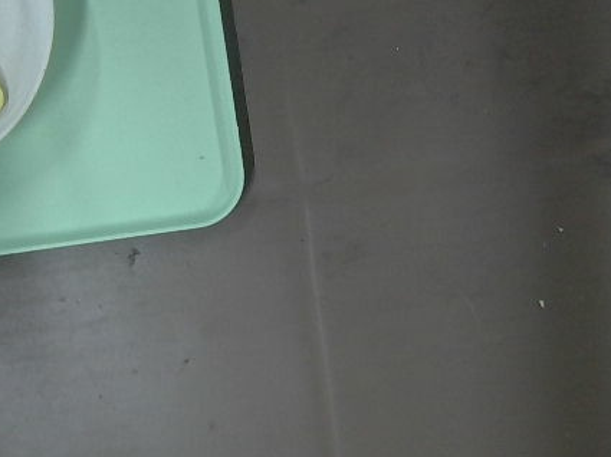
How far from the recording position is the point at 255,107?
44.3 centimetres

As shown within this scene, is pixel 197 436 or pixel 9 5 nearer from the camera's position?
pixel 9 5

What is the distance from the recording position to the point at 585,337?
0.479m

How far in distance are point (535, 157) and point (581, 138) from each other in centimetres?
3.3

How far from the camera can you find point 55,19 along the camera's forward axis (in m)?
0.428

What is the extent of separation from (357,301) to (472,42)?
0.621 feet

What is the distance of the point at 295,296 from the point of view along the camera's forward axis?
46.3 cm

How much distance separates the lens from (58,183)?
0.442 metres

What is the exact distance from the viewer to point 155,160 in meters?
0.444

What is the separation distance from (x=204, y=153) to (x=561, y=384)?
0.303 m

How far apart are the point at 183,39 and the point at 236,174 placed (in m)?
0.094

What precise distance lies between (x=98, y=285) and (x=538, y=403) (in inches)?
12.83

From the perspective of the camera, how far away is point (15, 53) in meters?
0.429

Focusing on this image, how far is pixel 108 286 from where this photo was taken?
455 millimetres

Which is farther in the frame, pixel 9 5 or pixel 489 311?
pixel 489 311

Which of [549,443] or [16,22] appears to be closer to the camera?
[16,22]

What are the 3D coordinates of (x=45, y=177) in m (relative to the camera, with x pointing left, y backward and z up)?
(0.174, -0.441, 0.034)

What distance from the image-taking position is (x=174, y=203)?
0.448 metres

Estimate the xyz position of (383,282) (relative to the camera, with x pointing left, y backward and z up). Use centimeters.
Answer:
(-5.4, -46.5, -3.8)

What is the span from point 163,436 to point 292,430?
0.307 feet

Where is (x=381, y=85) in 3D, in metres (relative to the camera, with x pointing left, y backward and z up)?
(-0.050, -0.445, 0.095)
